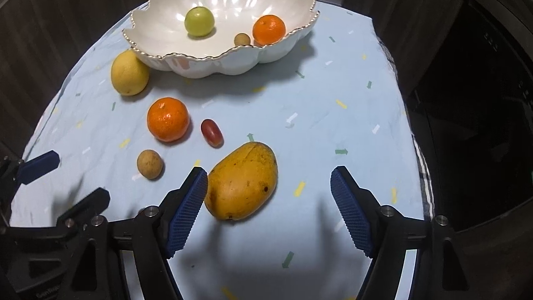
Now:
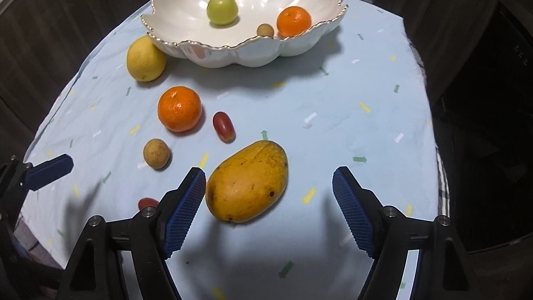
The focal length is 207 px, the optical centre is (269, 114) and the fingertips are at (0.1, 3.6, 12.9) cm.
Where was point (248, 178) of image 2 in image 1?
[243, 176]
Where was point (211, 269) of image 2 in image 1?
[212, 269]
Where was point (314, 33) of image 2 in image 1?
[289, 40]
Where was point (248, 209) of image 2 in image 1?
[246, 205]
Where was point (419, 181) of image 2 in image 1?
[400, 166]
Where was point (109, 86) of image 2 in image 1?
[94, 102]
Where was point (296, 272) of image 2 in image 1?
[295, 265]
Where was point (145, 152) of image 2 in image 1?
[139, 163]
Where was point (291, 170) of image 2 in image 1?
[279, 167]
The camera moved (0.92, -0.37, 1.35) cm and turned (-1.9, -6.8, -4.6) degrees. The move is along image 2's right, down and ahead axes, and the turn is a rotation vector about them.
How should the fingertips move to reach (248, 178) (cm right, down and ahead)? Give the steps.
Match in image 1: (243, 176)
Lens distortion: small
With the camera's turn undone = (243, 176) rotated by (1.9, 6.8, 4.6) degrees = (263, 167)
Shift in x = 263 - 248 = 15 px
Pixels from centre = 263 - 269 = -6 px
Depth = (focal length · move right - pixels from centre · move ahead) / shift = (207 · 0.92 - (-6) · 1.35) / 15 = (190.44 - (-8.1)) / 15 = 198.54 / 15 = 13.2 cm
Right of the camera = (x - centre x) · depth / focal length = (248 - 269) · 13.2 / 207 = -1.3 cm
Down from the camera = (y - centre y) · depth / focal length = (178 - 114) · 13.2 / 207 = 4.1 cm
From the fingertips = (right, down, depth) - fingertips = (-1.3, 4.1, 13.2) - (0.1, 3.6, 12.9) = (-1.4, 0.5, 0.3) cm
If I closed now, would that point be between the fingertips? yes
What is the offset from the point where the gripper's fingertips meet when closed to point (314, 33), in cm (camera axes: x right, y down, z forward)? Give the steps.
Match in image 1: (289, 40)
Lens distortion: small
With the camera's turn undone = (289, 40) rotated by (1.9, 6.8, 4.6) degrees = (321, 33)
Shift in x = 321 - 314 = 7 px, too small to triangulate
Depth ≈ 18.6 cm
Right of the camera ≈ 4.3 cm
Down from the camera ≈ -7.8 cm
From the fingertips = (right, down, depth) - fingertips = (4.3, -7.8, 18.6) - (0.1, 3.6, 12.9) = (4.2, -11.4, 5.7) cm
If I closed now, would that point be between the fingertips? no
